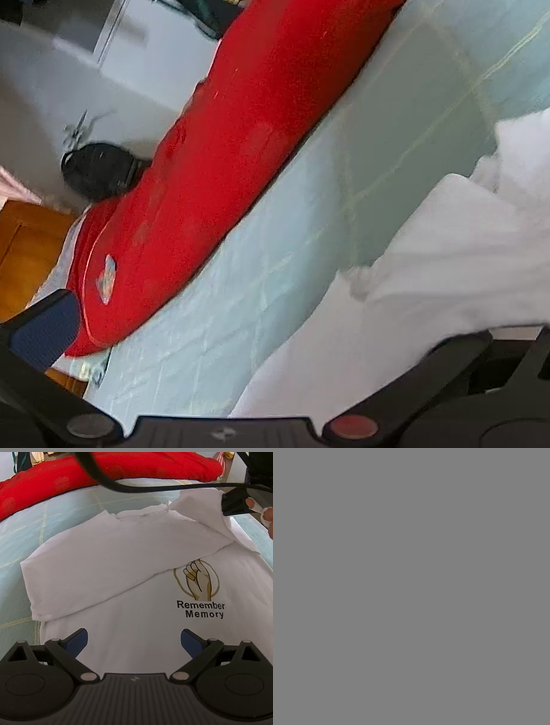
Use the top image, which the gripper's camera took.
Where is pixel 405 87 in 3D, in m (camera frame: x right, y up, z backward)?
(0.127, 0.128, -0.402)

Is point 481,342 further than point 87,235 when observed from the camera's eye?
No

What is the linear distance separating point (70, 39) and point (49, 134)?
2.421ft

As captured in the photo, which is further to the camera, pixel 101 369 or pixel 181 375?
pixel 101 369

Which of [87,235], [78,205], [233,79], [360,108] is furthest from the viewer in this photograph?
[78,205]

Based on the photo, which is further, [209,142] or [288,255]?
[209,142]

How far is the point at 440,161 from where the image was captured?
0.319 m

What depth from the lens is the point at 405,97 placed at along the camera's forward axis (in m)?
0.395

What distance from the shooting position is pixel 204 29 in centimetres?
172.4

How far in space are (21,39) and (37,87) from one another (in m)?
0.467

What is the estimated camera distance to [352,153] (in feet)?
1.472

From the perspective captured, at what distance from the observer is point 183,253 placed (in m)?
0.706

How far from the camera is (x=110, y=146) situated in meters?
2.057

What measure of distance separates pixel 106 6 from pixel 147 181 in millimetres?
1671

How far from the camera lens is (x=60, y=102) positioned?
2.230 m

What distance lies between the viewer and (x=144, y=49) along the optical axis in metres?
2.375

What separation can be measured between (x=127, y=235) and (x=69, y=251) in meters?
0.703

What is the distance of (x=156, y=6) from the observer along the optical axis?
85.22 inches

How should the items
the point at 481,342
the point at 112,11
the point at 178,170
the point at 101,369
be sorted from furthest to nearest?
the point at 112,11 → the point at 101,369 → the point at 178,170 → the point at 481,342

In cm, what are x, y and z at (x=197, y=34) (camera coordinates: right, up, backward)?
(-40.9, 103.3, -226.2)

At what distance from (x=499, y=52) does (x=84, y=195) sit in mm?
1952

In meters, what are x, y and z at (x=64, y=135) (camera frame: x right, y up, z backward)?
(-1.100, 0.458, -2.130)

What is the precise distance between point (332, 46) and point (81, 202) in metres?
1.756
